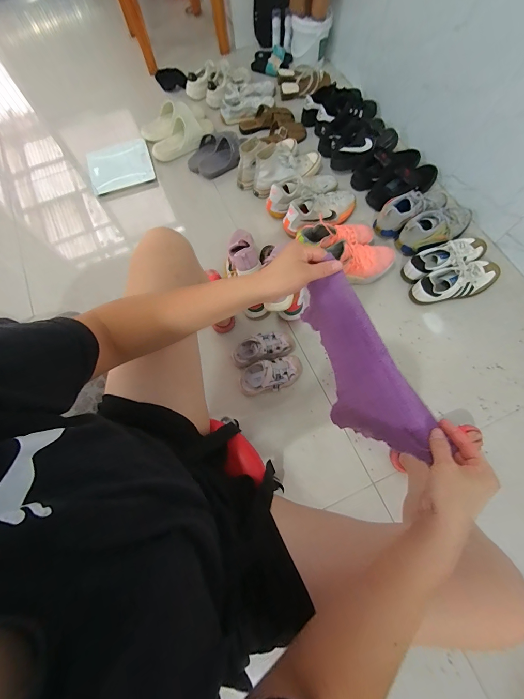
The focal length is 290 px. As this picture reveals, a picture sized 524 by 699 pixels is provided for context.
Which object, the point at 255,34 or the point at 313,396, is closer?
the point at 313,396

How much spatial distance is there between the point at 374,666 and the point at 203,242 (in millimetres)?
1425

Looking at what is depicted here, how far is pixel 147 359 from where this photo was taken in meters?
0.558

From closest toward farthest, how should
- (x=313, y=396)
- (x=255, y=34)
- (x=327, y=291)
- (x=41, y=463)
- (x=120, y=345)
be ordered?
(x=41, y=463) < (x=120, y=345) < (x=327, y=291) < (x=313, y=396) < (x=255, y=34)

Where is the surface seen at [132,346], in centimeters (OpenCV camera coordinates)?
(-17.8, -0.4, 40.3)

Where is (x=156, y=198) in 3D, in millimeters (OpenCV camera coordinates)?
(-494, -704, 1366)

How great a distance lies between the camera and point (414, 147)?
1.268 metres

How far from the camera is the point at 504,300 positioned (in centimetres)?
103.4

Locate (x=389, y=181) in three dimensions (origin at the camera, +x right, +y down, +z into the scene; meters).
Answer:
(0.507, -0.667, 1.159)

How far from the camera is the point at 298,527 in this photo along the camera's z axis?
1.512 feet

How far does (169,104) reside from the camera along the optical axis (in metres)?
1.412

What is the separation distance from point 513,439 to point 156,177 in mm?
1688

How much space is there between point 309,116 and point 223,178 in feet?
1.645

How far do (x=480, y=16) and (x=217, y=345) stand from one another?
1.312 metres

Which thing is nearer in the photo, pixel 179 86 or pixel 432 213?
pixel 432 213

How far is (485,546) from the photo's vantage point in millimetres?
394

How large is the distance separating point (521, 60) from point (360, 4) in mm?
850

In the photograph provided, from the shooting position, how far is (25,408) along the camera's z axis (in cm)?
24.4

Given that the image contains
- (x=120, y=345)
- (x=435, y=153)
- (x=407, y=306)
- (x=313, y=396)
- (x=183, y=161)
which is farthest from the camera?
(x=183, y=161)

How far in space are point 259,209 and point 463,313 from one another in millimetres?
898

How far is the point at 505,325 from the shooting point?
1006mm

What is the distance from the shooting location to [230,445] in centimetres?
58.2
